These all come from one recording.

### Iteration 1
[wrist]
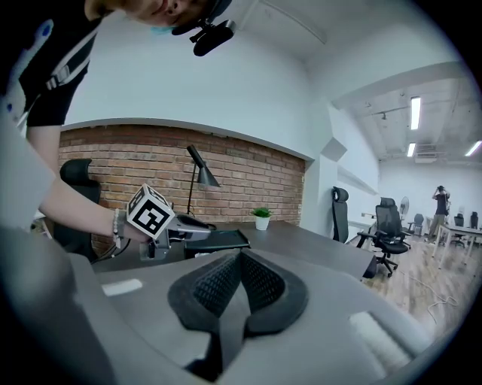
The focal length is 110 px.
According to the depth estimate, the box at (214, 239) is 44.3 cm from the camera.
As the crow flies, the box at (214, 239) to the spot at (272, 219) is 74.7 cm.

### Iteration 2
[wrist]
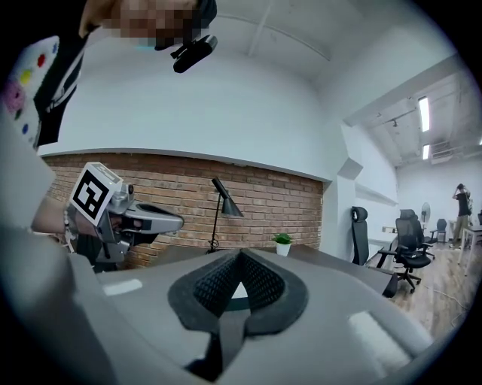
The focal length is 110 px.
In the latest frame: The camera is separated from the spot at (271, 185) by 99.2 cm.
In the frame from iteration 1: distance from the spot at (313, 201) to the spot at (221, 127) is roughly 111.2 cm
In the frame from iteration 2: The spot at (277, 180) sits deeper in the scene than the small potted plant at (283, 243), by 24.8 cm.
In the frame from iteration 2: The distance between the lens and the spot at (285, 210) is 100.5 cm.
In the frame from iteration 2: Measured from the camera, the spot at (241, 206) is 91.5 cm away.
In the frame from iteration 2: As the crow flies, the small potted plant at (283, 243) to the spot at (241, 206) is 42.6 cm.
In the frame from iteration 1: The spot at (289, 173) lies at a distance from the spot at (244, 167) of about 49.5 cm.
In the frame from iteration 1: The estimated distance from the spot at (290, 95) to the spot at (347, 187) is 201.0 cm.
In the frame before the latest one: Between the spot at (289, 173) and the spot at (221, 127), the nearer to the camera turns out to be the spot at (221, 127).
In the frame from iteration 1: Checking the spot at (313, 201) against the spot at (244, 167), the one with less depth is the spot at (244, 167).
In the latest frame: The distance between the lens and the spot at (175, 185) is 81.0 cm.
